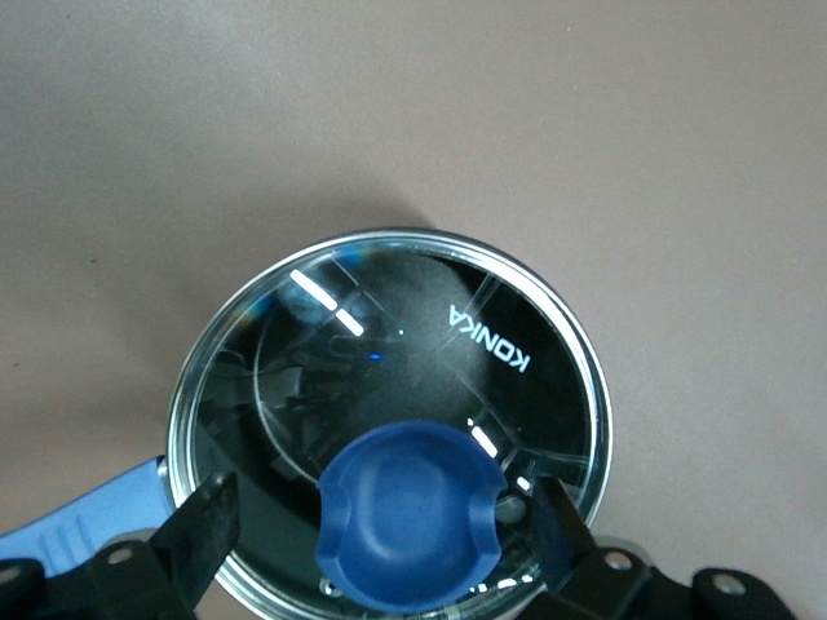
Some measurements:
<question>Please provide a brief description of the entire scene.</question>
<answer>A dark pan or pot with a transparent lid, a blue knob and a blue side handle rests on a plain greyish-brown surface. The lid bears the word "KONKA" in white and reflects bright overhead lights. Two black gripper fingers extend from the bottom of the view on either side of the knob.</answer>
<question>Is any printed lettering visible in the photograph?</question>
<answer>Yes, lettering is visible.</answer>
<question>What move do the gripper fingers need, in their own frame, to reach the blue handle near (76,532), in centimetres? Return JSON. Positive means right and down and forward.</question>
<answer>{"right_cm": -11.8, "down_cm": 2.2, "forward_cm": 2.1}</answer>
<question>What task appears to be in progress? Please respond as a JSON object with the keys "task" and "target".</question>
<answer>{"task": "positioning the gripper, apparently to grasp the knob of a lid", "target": "blue knob on a transparent lid"}</answer>
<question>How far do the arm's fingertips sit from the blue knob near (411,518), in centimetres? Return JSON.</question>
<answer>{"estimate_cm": 1.4}</answer>
